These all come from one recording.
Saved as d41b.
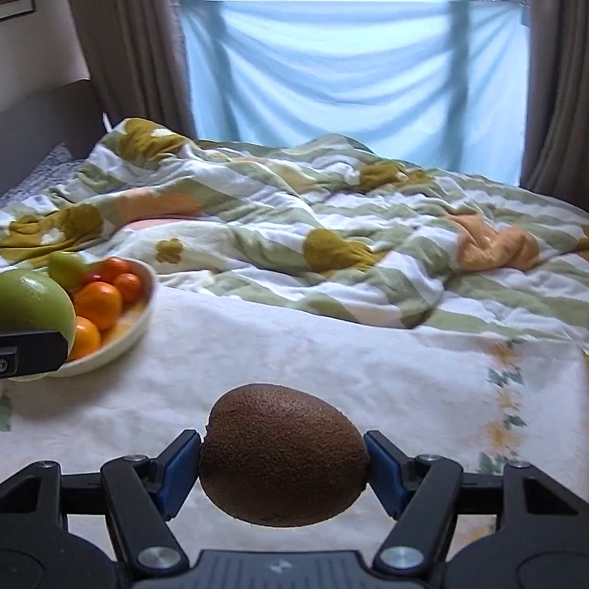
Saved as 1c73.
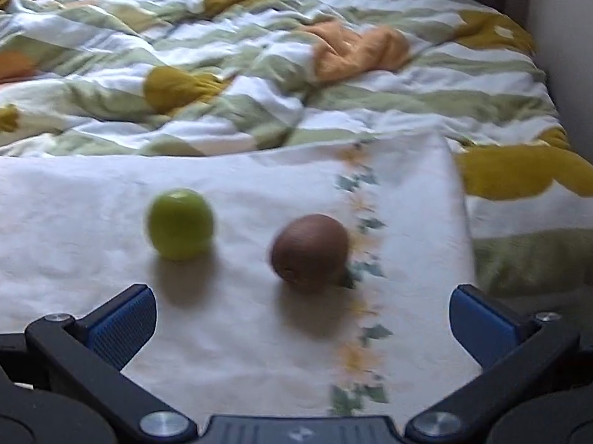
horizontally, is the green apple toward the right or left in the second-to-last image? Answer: Left
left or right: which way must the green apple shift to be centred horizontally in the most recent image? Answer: Right
